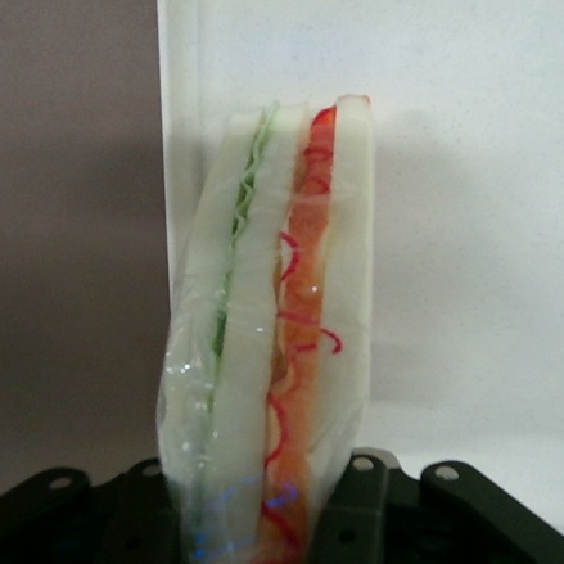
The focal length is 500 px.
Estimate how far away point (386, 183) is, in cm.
19.7
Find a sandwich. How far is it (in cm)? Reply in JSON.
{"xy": [273, 332], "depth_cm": 13.0}
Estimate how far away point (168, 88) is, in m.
0.193
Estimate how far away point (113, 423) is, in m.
0.258
